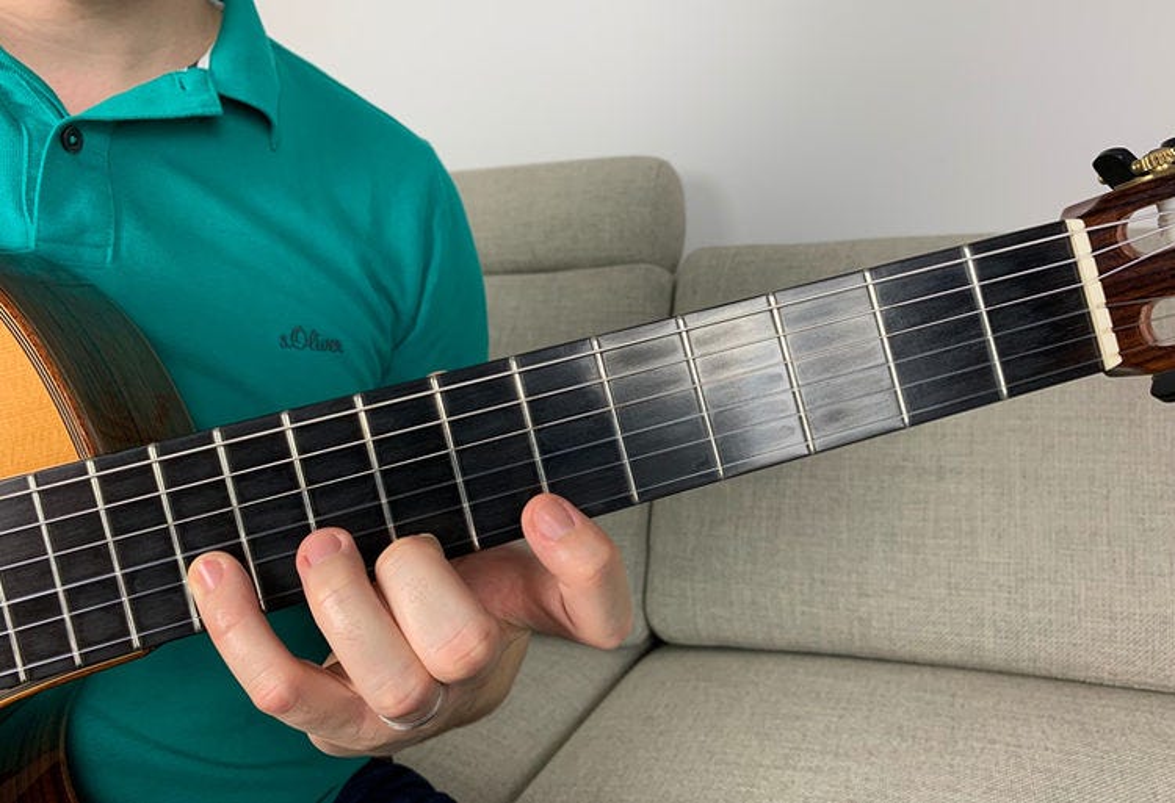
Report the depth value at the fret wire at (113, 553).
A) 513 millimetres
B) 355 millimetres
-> A) 513 millimetres
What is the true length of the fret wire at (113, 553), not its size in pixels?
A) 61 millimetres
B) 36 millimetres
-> A) 61 millimetres
